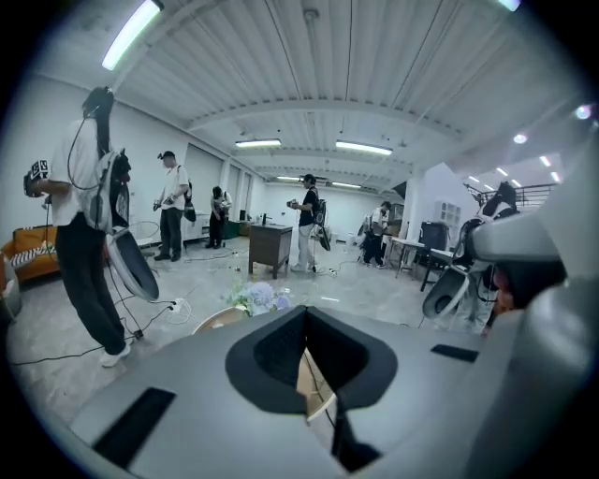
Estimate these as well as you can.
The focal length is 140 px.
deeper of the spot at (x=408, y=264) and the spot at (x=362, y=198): The spot at (x=362, y=198)
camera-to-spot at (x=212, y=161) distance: 3.45 meters
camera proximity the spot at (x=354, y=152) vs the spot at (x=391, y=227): The spot at (x=354, y=152)
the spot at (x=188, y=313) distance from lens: 0.95 meters
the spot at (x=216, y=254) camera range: 2.56 meters
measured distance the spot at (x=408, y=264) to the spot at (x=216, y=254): 4.20 meters
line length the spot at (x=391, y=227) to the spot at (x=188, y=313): 4.99 meters
